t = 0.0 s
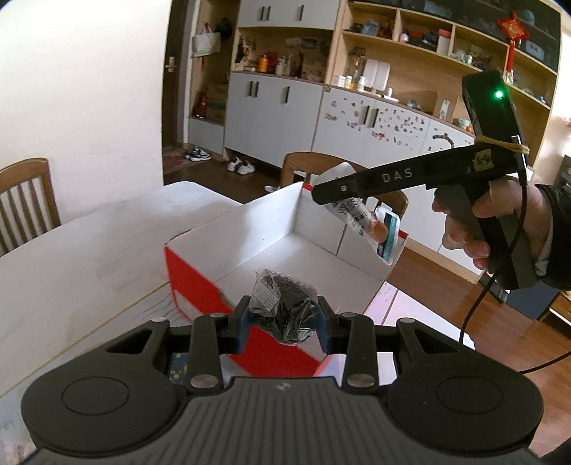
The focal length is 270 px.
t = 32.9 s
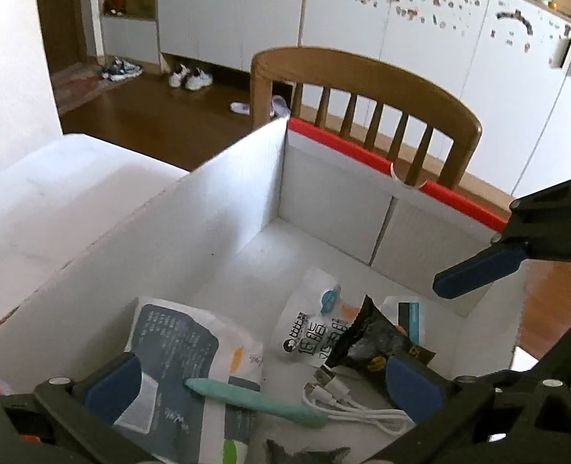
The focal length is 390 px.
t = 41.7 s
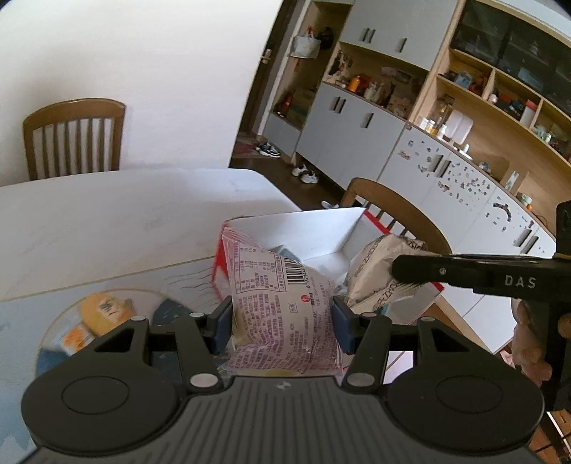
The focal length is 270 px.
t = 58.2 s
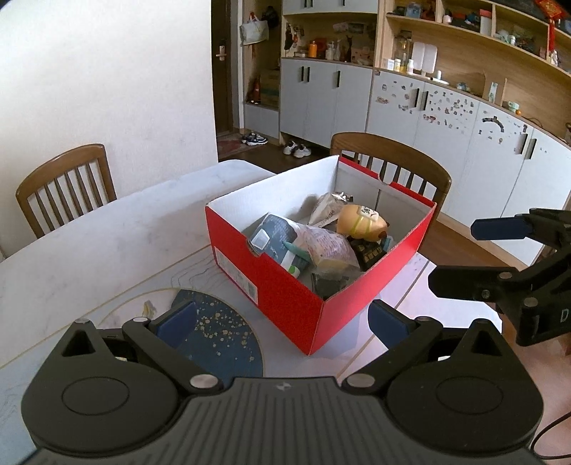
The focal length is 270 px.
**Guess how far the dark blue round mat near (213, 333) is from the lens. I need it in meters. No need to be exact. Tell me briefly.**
The camera is 0.3 meters from the dark blue round mat near (213, 333).

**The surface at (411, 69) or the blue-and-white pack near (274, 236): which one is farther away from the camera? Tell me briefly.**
The surface at (411, 69) is deeper.

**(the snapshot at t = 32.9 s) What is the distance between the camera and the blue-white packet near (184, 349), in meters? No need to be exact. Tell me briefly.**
Roughly 0.2 meters from the viewpoint.

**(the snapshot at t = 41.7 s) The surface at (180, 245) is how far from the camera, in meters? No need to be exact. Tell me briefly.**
It's about 0.4 meters away.

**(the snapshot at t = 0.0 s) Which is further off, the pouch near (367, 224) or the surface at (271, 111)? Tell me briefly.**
The more distant is the surface at (271, 111).

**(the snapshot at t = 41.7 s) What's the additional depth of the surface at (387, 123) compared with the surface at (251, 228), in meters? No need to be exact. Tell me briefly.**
Roughly 1.5 meters.

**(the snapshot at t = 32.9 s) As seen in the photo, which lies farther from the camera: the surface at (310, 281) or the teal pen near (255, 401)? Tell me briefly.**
The surface at (310, 281), by depth.

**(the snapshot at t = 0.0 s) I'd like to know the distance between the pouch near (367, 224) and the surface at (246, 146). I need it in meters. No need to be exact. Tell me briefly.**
Estimated: 2.4 meters.

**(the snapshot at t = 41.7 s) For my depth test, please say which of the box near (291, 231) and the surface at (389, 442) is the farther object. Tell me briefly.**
I'd go with the box near (291, 231).

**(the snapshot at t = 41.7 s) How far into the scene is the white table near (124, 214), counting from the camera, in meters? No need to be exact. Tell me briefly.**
The depth is 0.4 meters.

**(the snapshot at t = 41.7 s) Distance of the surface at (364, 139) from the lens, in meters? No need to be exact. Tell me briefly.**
About 2.1 meters.

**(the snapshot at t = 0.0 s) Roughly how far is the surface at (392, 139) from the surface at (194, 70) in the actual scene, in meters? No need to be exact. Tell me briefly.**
Approximately 2.2 meters.

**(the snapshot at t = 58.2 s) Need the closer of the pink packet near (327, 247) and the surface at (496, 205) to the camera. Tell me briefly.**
Closer: the pink packet near (327, 247)

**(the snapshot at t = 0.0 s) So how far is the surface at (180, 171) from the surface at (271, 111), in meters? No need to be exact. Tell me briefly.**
It comes to 1.1 meters.

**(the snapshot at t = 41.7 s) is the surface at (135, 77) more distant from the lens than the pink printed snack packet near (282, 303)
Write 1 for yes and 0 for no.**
1

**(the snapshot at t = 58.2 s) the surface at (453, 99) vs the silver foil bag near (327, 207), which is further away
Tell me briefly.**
The surface at (453, 99) is the more distant one.

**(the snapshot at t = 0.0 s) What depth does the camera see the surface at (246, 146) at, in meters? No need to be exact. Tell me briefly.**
2.4 meters.

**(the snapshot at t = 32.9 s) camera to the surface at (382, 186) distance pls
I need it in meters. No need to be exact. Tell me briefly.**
Approximately 0.3 meters.

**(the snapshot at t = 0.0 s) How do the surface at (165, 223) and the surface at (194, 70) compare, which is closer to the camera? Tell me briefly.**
The surface at (165, 223).

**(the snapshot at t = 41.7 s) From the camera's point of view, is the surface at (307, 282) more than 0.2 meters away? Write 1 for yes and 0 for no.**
0

